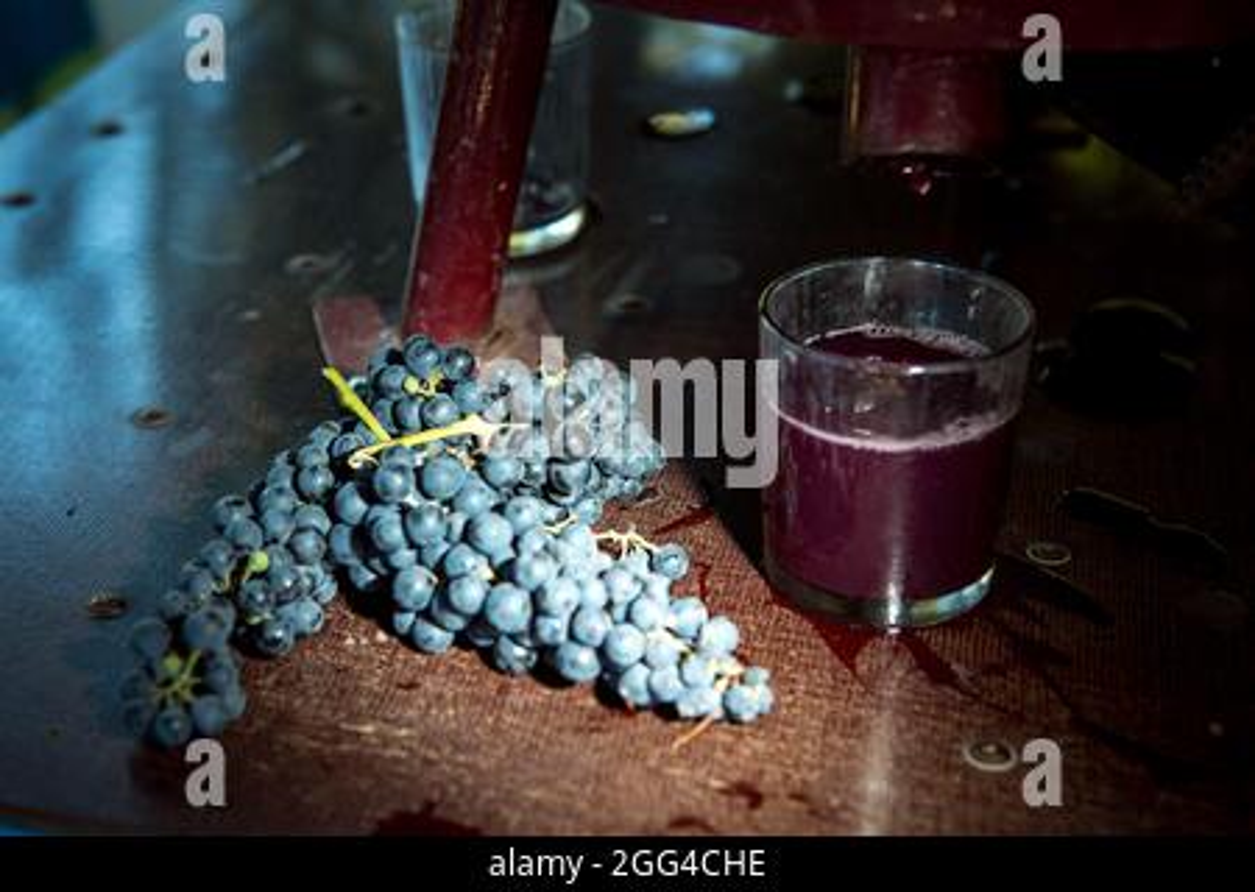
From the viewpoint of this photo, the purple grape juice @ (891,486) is 67.0cm away.
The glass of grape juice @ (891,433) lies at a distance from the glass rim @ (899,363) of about 2.1cm.
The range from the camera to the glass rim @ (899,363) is 67.2cm.
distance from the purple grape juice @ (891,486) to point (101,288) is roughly 37.9cm
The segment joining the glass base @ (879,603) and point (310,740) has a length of 16.8cm.
